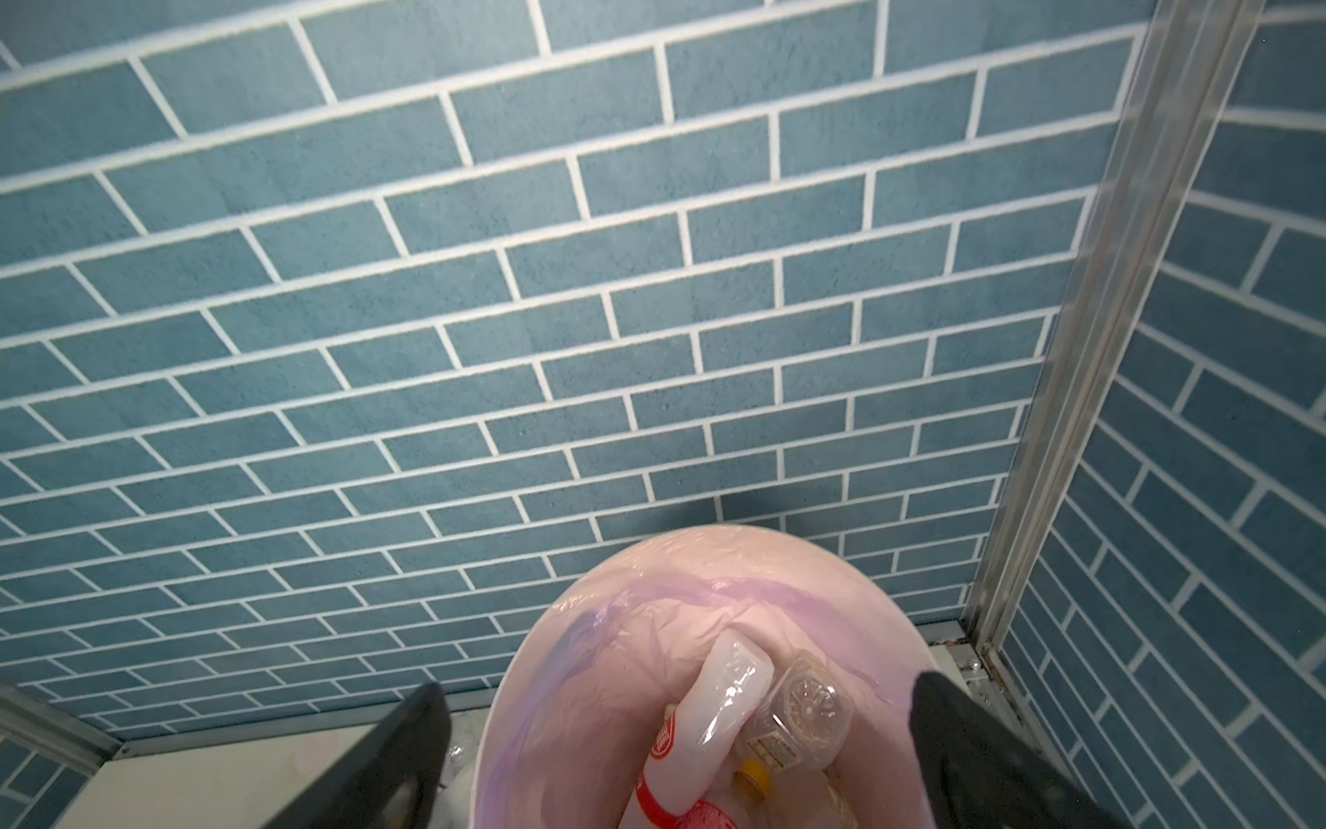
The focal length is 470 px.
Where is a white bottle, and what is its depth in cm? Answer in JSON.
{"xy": [697, 735], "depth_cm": 37.1}
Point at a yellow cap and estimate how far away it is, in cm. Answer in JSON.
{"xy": [753, 769], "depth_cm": 40.6}
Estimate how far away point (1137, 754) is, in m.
0.400
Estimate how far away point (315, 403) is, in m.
0.379
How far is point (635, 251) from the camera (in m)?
0.330
